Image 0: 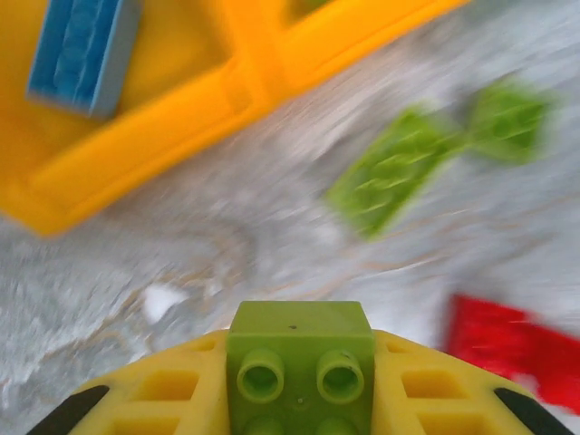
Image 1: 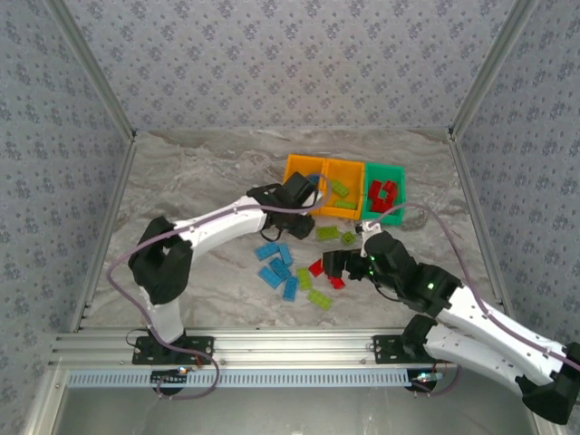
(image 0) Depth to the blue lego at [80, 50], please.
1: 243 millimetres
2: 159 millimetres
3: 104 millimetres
2: 159 millimetres
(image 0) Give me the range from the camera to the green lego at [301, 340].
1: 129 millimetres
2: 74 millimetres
2: 74 millimetres
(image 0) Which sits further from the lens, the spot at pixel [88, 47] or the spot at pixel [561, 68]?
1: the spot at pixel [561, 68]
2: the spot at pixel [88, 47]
1: the spot at pixel [561, 68]
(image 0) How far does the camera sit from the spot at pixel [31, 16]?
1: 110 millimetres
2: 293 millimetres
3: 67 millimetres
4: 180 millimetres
4: 180 millimetres
